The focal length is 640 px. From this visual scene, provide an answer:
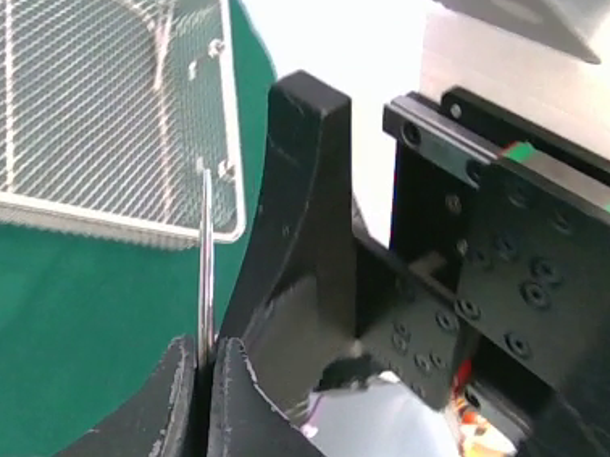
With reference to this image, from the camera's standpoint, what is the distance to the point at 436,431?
0.949m

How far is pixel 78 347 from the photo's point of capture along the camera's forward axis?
17.56 inches

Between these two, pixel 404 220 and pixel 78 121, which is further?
pixel 78 121

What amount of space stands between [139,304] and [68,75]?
0.623 feet

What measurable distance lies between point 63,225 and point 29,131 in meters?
0.082

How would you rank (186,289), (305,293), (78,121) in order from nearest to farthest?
(305,293) < (78,121) < (186,289)

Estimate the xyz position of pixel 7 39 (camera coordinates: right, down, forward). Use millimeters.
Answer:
(-215, -137, 448)

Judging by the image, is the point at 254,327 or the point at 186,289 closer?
the point at 254,327

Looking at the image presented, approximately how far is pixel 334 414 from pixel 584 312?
61.7 centimetres

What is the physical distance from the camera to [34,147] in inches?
17.69

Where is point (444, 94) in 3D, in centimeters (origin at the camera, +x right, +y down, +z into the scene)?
(3.3, -3.1, 15.7)

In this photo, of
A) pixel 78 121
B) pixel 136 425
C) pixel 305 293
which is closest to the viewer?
pixel 136 425

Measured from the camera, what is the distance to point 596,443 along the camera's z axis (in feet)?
0.400

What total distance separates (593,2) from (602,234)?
41 mm

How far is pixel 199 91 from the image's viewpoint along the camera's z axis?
0.565 m

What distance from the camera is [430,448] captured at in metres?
0.917

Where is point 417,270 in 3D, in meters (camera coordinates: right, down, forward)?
(0.031, 0.012, 0.181)

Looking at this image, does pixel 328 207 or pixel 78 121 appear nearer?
pixel 328 207

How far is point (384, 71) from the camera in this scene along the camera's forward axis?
76.6 centimetres

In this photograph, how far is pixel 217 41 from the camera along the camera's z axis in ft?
1.858

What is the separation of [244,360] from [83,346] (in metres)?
0.365

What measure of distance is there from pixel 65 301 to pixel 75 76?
0.181m

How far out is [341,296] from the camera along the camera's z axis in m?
0.197
